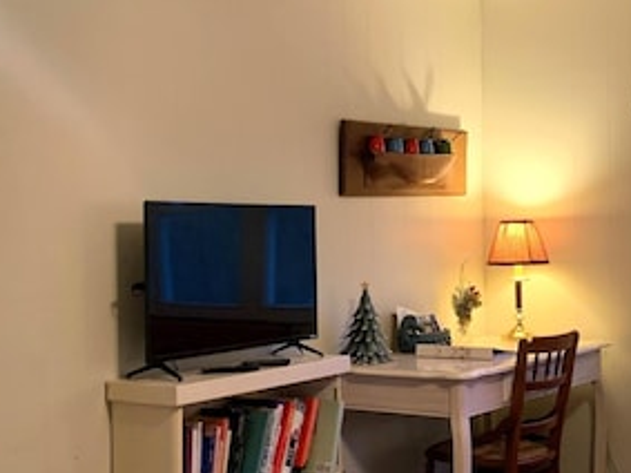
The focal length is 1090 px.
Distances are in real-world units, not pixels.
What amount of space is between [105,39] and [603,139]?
2344 millimetres

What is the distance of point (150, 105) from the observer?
3.31m

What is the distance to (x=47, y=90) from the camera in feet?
9.81

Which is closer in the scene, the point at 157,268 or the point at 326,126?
the point at 157,268

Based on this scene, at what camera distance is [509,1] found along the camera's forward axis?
488 centimetres

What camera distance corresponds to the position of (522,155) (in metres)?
4.85

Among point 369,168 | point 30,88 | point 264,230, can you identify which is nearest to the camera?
point 30,88

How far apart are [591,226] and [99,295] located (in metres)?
2.37

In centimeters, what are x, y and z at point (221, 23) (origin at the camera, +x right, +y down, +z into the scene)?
(-30, -69, 357)

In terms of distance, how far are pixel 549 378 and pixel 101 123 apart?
186cm

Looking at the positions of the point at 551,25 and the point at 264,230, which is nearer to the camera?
the point at 264,230

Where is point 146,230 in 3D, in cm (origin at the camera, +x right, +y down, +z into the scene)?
(-47, -2, 306)

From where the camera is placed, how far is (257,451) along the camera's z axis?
10.9ft

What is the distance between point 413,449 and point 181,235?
5.74 feet

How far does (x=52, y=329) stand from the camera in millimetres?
2993

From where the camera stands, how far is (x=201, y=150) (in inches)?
137

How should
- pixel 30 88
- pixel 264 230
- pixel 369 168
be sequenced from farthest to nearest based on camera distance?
1. pixel 369 168
2. pixel 264 230
3. pixel 30 88

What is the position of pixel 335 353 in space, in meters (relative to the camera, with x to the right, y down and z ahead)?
(0.08, 0.43, 4.04)

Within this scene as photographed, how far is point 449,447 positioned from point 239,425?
0.96 metres

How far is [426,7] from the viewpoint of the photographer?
4.60 metres

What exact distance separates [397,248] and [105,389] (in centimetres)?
161

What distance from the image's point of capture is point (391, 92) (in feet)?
14.4

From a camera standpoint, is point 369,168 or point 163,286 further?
point 369,168
